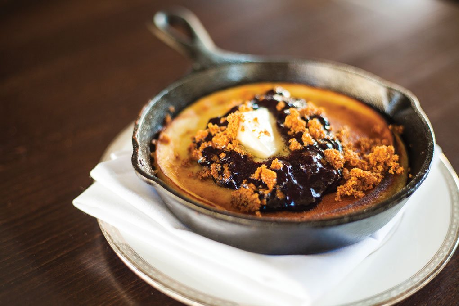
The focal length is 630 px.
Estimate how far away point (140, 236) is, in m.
0.30
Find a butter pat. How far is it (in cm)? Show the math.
Pixel: (258, 133)
Edge pixels: (253, 110), (264, 158)
Apparent size = √((264 − 253)² + (158 − 110)²) = 49 px
Real size ≈ 2.5 cm
Depth = focal length × real size / apparent size = 630 × 2.5 / 49 = 32.1 cm
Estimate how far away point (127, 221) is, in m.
0.30
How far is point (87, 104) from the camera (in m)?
0.43
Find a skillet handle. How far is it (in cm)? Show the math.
Pixel: (192, 39)
Edge pixels: (154, 16), (258, 60)
Apparent size = √((258 − 154)² + (60 − 16)²) = 113 px
Real size ≈ 7.3 cm
Depth = focal length × real size / apparent size = 630 × 7.3 / 113 = 40.7 cm
